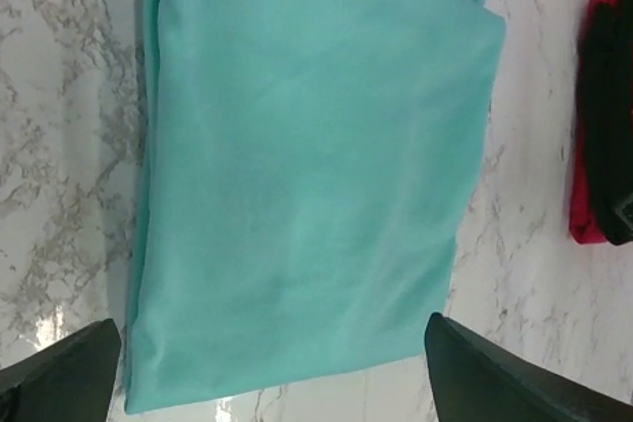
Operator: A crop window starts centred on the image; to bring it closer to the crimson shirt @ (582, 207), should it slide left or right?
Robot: right
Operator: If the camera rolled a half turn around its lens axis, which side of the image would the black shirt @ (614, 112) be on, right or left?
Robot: left
